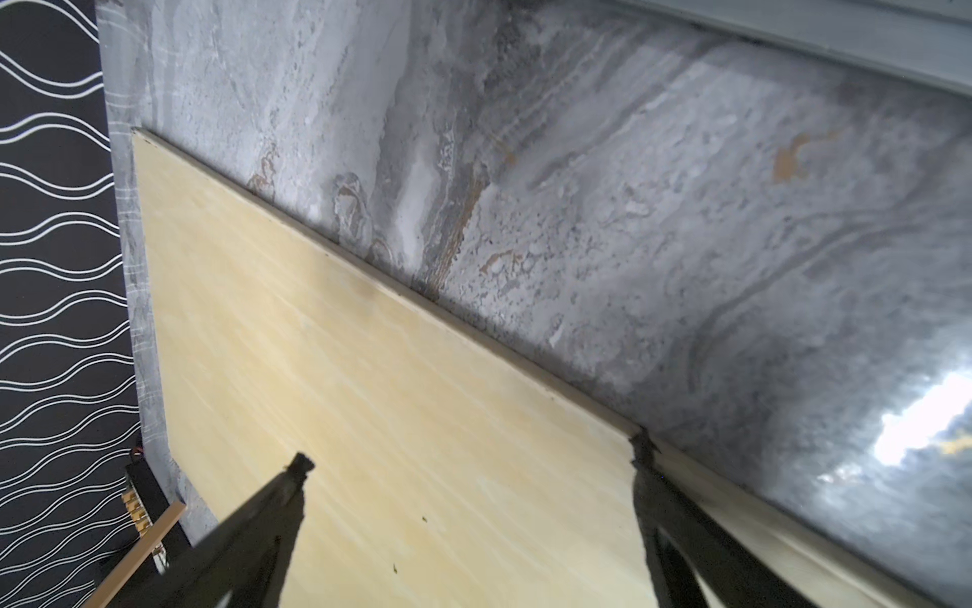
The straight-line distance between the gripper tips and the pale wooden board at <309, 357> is 12.1 cm.
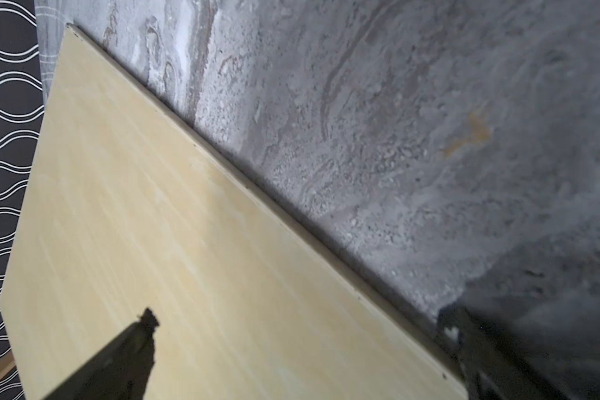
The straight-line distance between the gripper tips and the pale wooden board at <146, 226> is 14.1 cm.
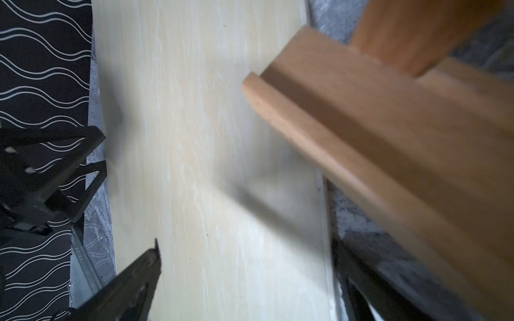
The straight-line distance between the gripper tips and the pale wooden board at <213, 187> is 5.8 cm.
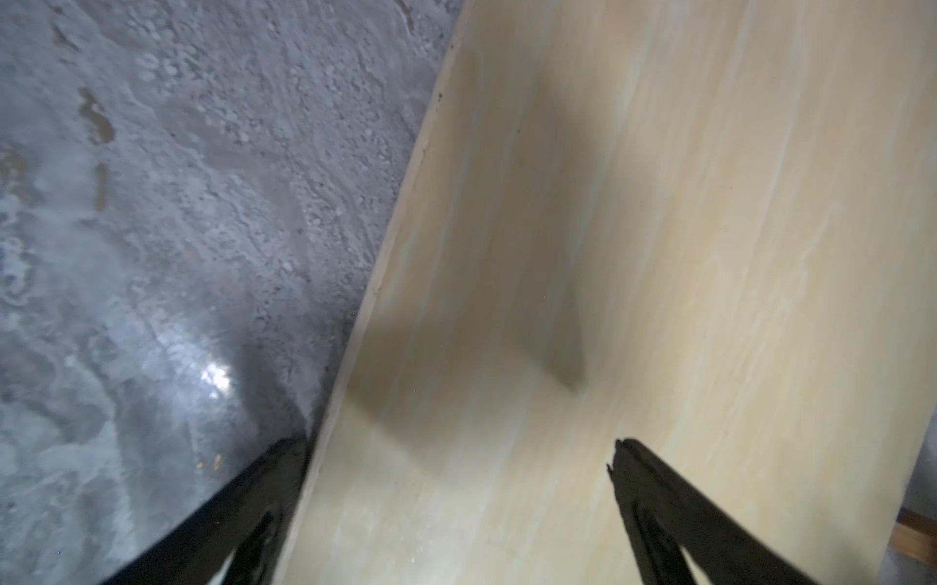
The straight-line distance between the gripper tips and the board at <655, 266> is 9.1 cm.
